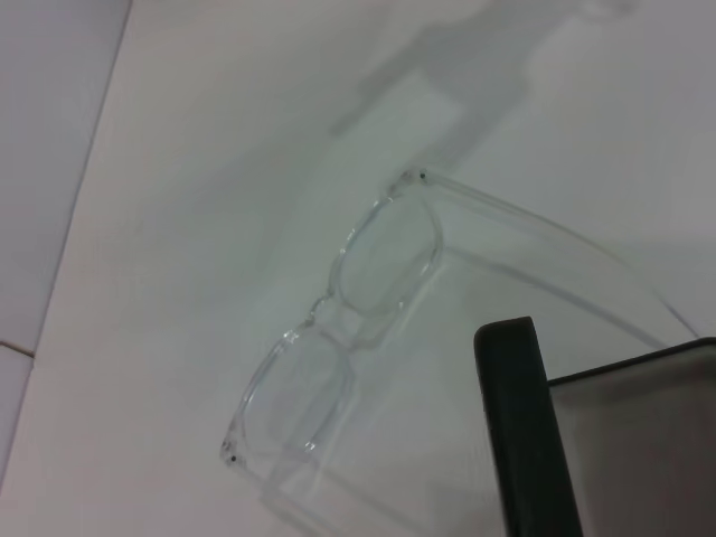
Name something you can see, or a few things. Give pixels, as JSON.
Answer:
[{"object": "clear glasses", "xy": [337, 337]}]

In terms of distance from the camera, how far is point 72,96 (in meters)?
0.53

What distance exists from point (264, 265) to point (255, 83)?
0.509 ft

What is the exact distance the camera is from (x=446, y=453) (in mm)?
276

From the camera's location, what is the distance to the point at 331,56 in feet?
1.43

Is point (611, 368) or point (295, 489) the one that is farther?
point (295, 489)

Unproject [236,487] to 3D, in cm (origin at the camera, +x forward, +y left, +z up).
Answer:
(32.5, 5.4, -10.2)

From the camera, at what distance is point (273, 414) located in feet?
1.09

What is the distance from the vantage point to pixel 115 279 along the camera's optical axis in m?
0.45

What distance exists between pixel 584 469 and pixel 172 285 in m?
0.27

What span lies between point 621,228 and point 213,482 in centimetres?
22.0

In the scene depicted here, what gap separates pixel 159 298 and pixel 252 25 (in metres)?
0.22

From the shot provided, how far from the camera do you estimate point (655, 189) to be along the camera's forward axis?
0.916 ft

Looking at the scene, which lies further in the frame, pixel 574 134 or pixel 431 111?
pixel 431 111

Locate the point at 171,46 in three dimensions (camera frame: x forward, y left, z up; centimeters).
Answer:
(56.1, 14.6, 18.4)

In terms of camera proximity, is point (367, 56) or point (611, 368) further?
point (367, 56)

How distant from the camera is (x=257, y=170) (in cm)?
42.5

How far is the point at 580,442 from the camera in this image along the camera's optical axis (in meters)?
0.25
